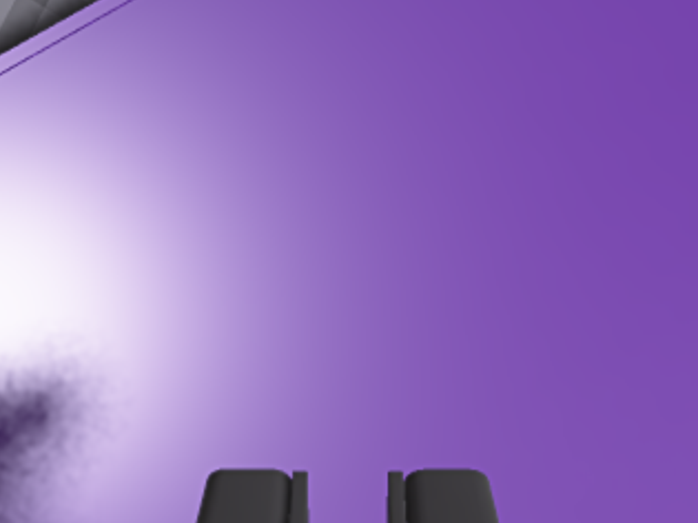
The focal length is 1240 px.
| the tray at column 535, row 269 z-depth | 25.5 cm |
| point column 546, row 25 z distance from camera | 25.5 cm |
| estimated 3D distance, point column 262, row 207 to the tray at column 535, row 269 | 6.2 cm |
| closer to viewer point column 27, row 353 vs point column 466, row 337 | point column 27, row 353 |
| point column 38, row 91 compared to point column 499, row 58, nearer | point column 38, row 91 |
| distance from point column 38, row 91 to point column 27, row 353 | 4.4 cm |
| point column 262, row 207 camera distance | 22.7 cm |
